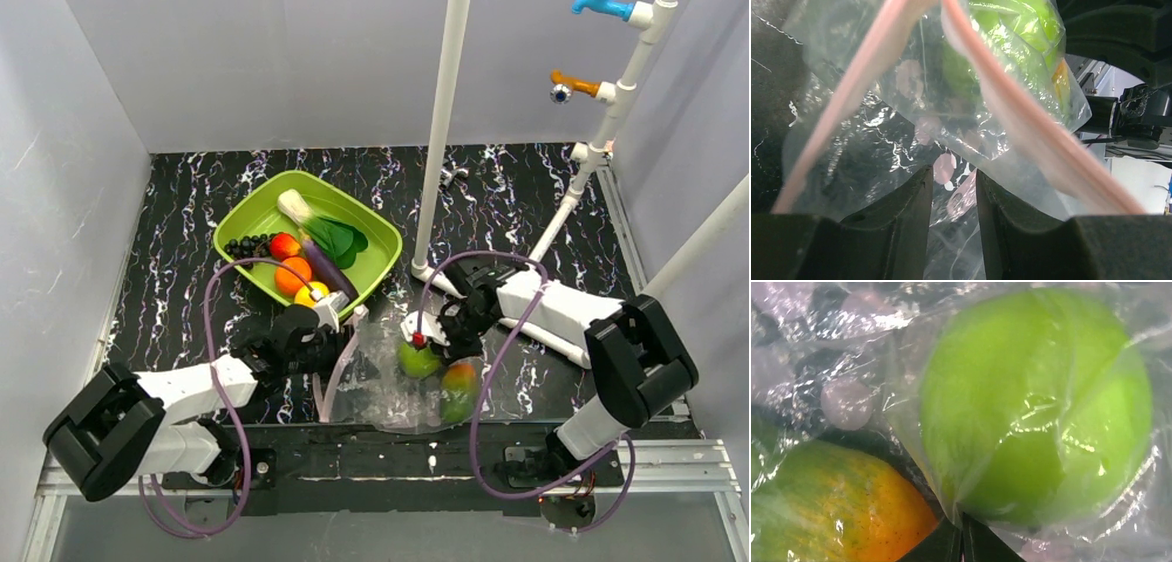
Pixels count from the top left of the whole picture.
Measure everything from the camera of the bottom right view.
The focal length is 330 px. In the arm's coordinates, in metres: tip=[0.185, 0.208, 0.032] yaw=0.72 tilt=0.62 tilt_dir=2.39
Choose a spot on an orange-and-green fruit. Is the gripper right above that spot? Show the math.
Orange-and-green fruit: at (835, 508)
Spot straight below the gripper: (965, 495)
Offset right in the picture ≈ -0.050 m
Offset up in the picture ≈ 0.007 m (measured parallel to the ground, though from here the point appears below the landing spot)
Picture right, in the arm's axes = (cos(yaw), sin(yaw)) = (cos(0.72), sin(0.72)) = (0.752, 0.659)
Picture up, in the arm's axes = (-sin(yaw), cos(yaw)) = (-0.659, 0.752)
Move = offset right × picture right + offset up × picture up = -0.050 × (0.752, 0.659) + 0.007 × (-0.659, 0.752) = (-0.042, -0.028) m
Goal = tip + move = (0.185, 0.208) + (-0.042, -0.028) = (0.143, 0.180) m
Length of the move = √((-0.042)² + (-0.028)²) = 0.050 m
Lined up (within 0.02 m)? 0.050 ≥ 0.02, so no
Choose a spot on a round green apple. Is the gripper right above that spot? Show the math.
Round green apple: at (1035, 406)
Spot straight below the gripper: (965, 495)
Offset right in the picture ≈ 0.026 m
Offset up in the picture ≈ 0.048 m
Picture right, in the arm's axes = (cos(yaw), sin(yaw)) = (cos(0.72), sin(0.72)) = (0.752, 0.659)
Picture up, in the arm's axes = (-sin(yaw), cos(yaw)) = (-0.659, 0.752)
Move = offset right × picture right + offset up × picture up = 0.026 × (0.752, 0.659) + 0.048 × (-0.659, 0.752) = (-0.012, 0.053) m
Goal = tip + move = (0.185, 0.208) + (-0.012, 0.053) = (0.173, 0.261) m
Length of the move = √((-0.012)² + 0.053²) = 0.054 m
Lined up (within 0.02 m)? 0.054 ≥ 0.02, so no
